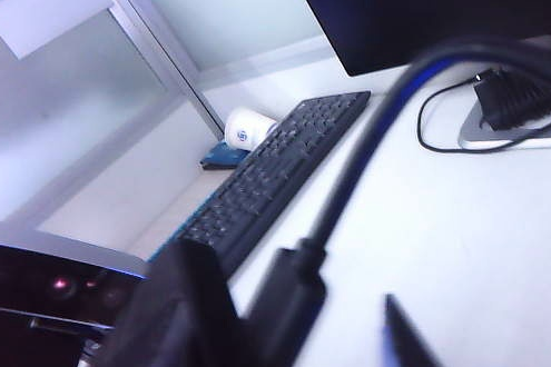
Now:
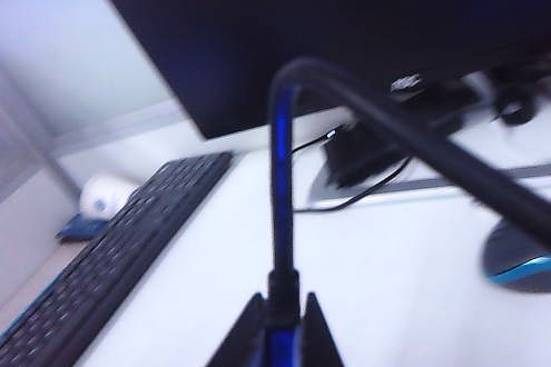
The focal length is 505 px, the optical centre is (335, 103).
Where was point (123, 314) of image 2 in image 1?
[276, 232]
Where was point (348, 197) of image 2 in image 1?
[508, 139]
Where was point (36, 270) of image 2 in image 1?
[182, 191]
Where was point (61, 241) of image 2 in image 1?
[204, 168]
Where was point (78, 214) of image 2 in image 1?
[221, 142]
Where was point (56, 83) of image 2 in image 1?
[205, 20]
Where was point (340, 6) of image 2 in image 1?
out of view
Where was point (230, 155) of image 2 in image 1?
[369, 95]
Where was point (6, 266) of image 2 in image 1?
[158, 185]
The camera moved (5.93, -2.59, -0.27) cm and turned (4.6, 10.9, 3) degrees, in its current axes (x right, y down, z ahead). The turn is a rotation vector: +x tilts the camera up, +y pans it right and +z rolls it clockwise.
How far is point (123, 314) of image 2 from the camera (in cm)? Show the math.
Match in image 1: (276, 232)
Lens distortion: small
With the camera's turn undone = (276, 232) rotated by (-4.6, -10.9, -3) degrees = (181, 288)
Parallax in x = 181 - 123 = 58 px
Pixels from centre = 181 - 335 = -154 px
Depth = (focal length · move right - pixels from centre · move ahead) / parallax = (505 · 5.93 - (-154) · (-0.27)) / 58 = (2994.65 - 41.58) / 58 = 2953.07 / 58 = 50.9 cm
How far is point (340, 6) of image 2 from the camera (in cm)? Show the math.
Match in image 1: out of view, so can't triangulate
Depth by eye ≈ 42.9 cm
